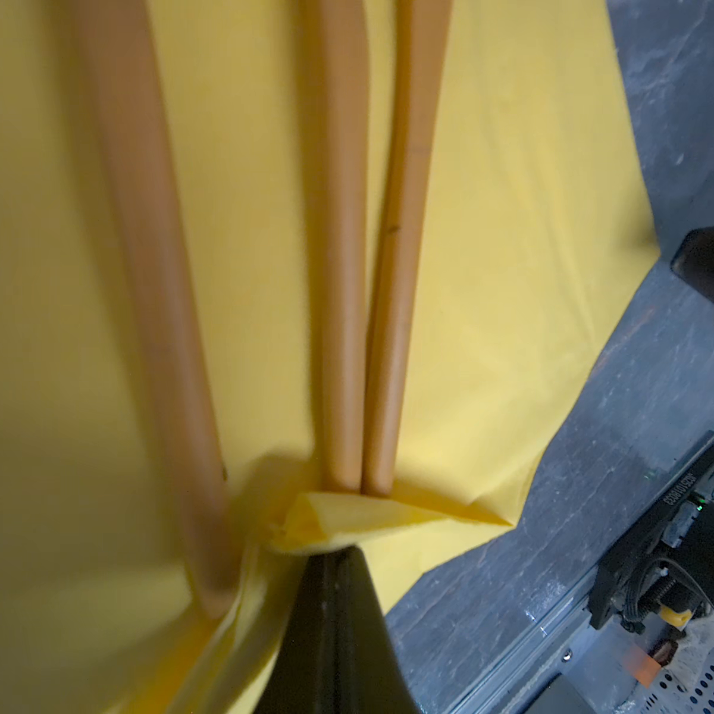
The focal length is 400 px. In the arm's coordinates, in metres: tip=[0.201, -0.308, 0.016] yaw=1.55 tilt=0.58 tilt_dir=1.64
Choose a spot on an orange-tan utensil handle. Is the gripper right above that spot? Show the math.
Orange-tan utensil handle: pixel (114, 28)
Where the gripper would land: (320, 560)
Offset right in the image ~ -0.026 m
Offset up in the image ~ 0.096 m
Image right, in the arm's axes = (cos(yaw), sin(yaw)) = (cos(1.55), sin(1.55)) = (0.021, 1.000)
Image up, in the arm's axes = (-sin(yaw), cos(yaw)) = (-1.000, 0.021)
Move = offset right * image right + offset up * image up = -0.026 * (0.021, 1.000) + 0.096 * (-1.000, 0.021) = (-0.097, -0.024) m
Target = tip + move = (0.201, -0.308) + (-0.097, -0.024) = (0.104, -0.332) m
Distance to move = sqrt((-0.097)**2 + (-0.024)**2) = 0.100 m
Lined up (within 0.02 m)? 0.100 >= 0.02, so no
